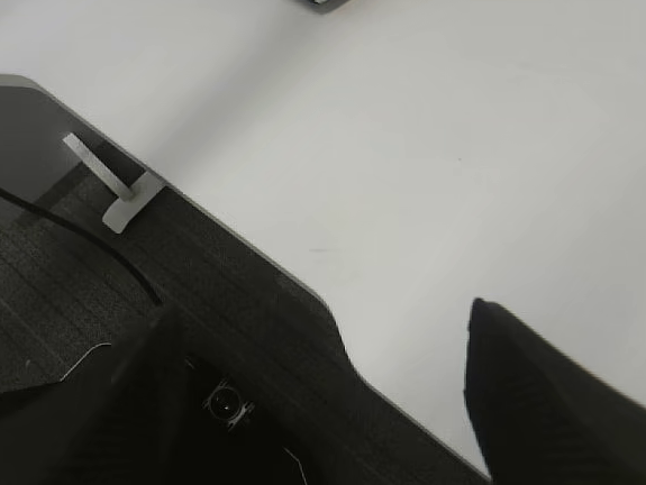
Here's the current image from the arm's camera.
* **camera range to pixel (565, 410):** 0.079 m
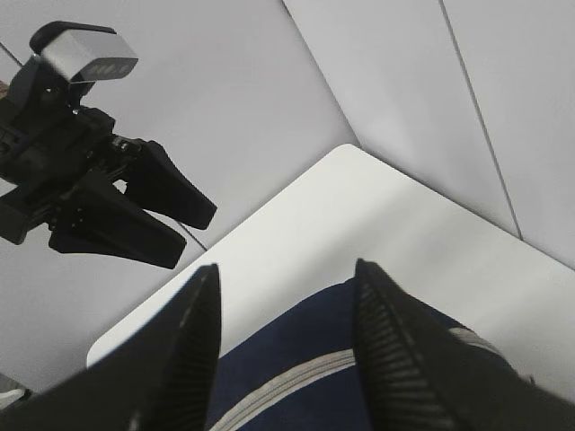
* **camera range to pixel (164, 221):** 0.758 m
